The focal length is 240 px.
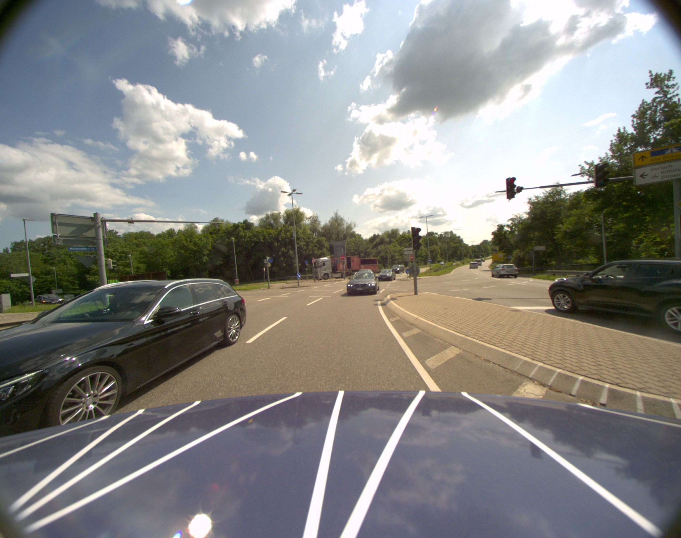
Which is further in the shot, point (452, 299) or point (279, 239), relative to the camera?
point (279, 239)

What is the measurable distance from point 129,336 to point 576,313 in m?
10.1

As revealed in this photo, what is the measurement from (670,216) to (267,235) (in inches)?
1881

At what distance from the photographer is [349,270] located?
43.7 metres

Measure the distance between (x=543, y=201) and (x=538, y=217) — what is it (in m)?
2.41

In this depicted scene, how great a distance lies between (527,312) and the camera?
8.12 m

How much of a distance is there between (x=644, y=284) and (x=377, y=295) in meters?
10.6

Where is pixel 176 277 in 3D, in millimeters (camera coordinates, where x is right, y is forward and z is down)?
(-39477, 56953, 1263)

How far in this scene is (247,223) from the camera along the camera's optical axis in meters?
49.3

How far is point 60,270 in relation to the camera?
76.4 m

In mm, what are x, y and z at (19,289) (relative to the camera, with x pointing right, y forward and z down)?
(-88208, 65385, 4889)

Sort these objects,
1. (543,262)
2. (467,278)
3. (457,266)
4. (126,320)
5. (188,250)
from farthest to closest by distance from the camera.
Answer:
(457,266), (188,250), (543,262), (467,278), (126,320)

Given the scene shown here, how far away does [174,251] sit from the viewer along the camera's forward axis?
4938 cm

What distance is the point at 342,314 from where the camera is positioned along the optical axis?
902 cm

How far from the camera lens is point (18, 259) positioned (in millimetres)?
72847

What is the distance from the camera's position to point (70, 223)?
43.6 feet

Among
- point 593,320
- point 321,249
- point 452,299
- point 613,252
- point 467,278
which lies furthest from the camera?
point 321,249

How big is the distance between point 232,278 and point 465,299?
2203 inches

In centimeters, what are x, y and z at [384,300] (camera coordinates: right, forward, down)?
(217, 1215, 148)

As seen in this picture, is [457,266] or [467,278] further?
[457,266]

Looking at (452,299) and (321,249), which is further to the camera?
(321,249)

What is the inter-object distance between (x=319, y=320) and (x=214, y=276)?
2132 inches

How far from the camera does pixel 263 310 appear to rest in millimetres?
10746
